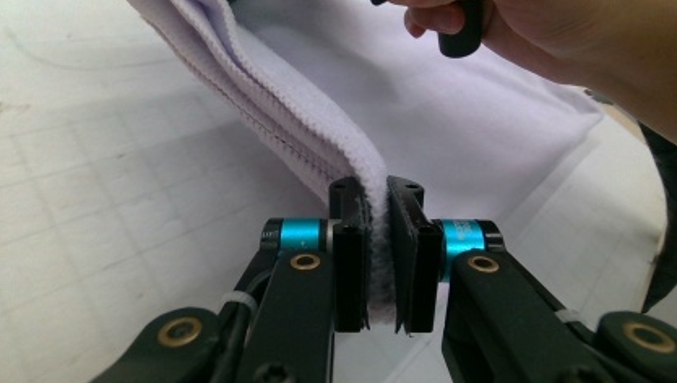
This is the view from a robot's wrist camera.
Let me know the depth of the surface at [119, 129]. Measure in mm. 162 mm, roughly.
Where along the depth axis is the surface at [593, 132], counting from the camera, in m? Maybe 0.357 m.
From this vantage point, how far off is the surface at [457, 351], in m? It's 0.073 m away.
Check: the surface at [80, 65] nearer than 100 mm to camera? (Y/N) N
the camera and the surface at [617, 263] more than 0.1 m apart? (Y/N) Y
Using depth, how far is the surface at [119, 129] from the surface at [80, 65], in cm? About 4.6 cm apart.
